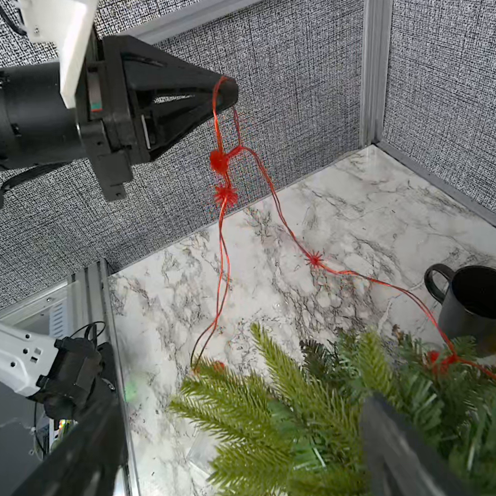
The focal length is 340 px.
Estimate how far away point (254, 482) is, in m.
0.226
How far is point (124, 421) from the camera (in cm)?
54.2
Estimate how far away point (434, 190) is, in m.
0.721
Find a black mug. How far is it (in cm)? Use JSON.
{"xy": [482, 302], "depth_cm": 48.6}
